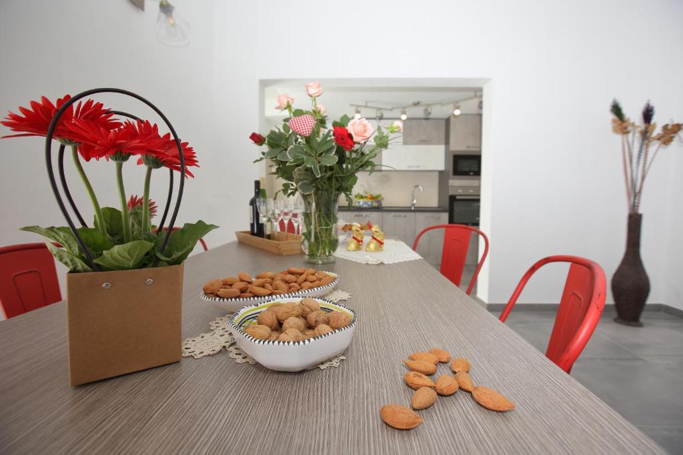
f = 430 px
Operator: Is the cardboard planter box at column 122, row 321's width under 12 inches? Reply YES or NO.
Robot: YES
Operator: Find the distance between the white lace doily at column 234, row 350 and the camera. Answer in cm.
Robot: 62.2
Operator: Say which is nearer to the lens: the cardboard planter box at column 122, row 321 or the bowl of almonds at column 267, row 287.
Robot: cardboard planter box
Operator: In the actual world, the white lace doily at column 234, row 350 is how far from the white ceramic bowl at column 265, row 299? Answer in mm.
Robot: 96
